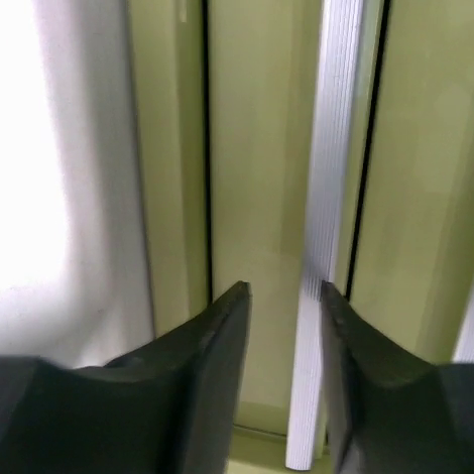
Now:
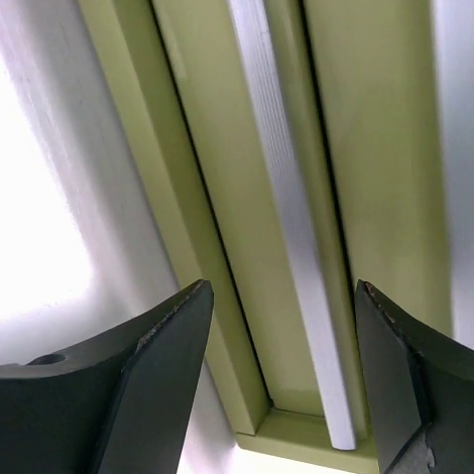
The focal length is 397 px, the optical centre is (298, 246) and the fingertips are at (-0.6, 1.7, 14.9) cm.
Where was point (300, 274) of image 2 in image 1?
[306, 285]
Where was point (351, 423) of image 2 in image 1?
[313, 440]
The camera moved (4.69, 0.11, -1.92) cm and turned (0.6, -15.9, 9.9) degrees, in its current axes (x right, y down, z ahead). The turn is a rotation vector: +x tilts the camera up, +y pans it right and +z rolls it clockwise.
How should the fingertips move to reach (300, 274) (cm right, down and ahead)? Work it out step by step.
Same point in image 1: (306, 285)
Lens distortion: small
With the camera's turn undone = (306, 285) rotated by (-0.6, 15.9, -9.9) degrees = (427, 279)
Parallax in x = 427 - 300 = 127 px
Pixels from centre = 427 - 298 = 129 px
Depth = (focal length · move right - pixels from centre · move ahead) / parallax = (397 · 4.69 - 129 · (-1.92)) / 127 = (1861.93 - (-247.68)) / 127 = 2109.61 / 127 = 16.6 cm
Right of the camera = (x - centre x) · depth / focal length = (300 - 298) · 16.6 / 397 = 0.1 cm
Down from the camera = (y - centre y) · depth / focal length = (274 - 246) · 16.6 / 397 = 1.2 cm
From the fingertips = (right, down, depth) - fingertips = (0.1, 1.2, 16.6) - (-0.6, 1.7, 14.9) = (0.7, -0.5, 1.7) cm
Between the fingers? maybe
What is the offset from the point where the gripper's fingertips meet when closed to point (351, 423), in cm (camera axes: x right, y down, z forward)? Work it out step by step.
Same point in image 1: (313, 440)
Lens distortion: small
With the camera's turn undone = (313, 440) rotated by (-0.6, 15.9, -9.9) degrees = (464, 442)
Parallax in x = 464 - 351 = 113 px
Pixels from centre = 464 - 298 = 166 px
Depth = (focal length · move right - pixels from centre · move ahead) / parallax = (397 · 4.69 - 166 · (-1.92)) / 113 = (1861.93 - (-318.72)) / 113 = 2180.65 / 113 = 19.3 cm
Right of the camera = (x - centre x) · depth / focal length = (351 - 298) · 19.3 / 397 = 2.6 cm
Down from the camera = (y - centre y) · depth / focal length = (423 - 246) · 19.3 / 397 = 8.6 cm
From the fingertips = (right, down, depth) - fingertips = (2.6, 8.6, 19.3) - (-0.6, 1.7, 14.9) = (3.2, 6.9, 4.4) cm
Between the fingers? no
